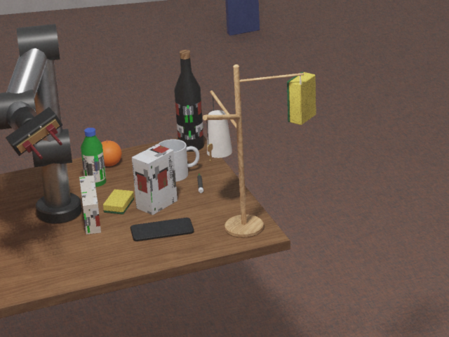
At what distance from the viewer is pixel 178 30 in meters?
6.453

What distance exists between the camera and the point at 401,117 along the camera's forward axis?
5455mm

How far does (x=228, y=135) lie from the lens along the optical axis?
340.4cm

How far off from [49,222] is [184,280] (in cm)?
102.6

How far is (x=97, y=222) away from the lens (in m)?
3.412

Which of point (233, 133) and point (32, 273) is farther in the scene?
point (233, 133)

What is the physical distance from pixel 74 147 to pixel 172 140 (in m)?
1.740

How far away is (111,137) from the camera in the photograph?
542.2cm

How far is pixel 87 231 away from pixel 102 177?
0.274 metres

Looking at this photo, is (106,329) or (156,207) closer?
(156,207)

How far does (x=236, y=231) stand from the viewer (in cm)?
337.2

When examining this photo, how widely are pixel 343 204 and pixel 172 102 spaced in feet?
3.865

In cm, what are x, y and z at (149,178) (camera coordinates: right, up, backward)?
(-20.0, -2.7, -344.6)

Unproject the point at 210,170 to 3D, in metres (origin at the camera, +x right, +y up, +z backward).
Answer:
(-0.039, -0.007, -3.706)

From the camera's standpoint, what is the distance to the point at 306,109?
3259mm

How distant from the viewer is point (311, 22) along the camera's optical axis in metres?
6.456

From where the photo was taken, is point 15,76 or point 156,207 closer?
point 15,76

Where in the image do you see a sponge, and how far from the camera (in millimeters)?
(301, 98), 3222 millimeters

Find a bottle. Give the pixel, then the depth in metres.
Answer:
[189, 105], 3.749 metres
